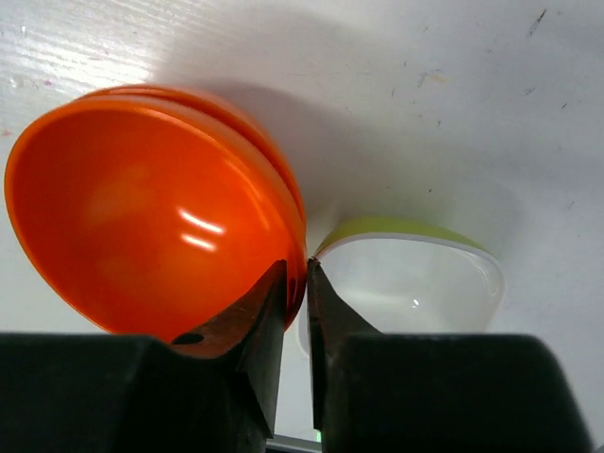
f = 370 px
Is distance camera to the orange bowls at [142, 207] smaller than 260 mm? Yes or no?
yes
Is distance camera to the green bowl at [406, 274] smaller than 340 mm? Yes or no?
yes
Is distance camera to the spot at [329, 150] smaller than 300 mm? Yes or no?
yes
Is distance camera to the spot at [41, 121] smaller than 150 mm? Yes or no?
yes
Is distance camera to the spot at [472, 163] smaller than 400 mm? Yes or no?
yes
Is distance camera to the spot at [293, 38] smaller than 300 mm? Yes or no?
yes
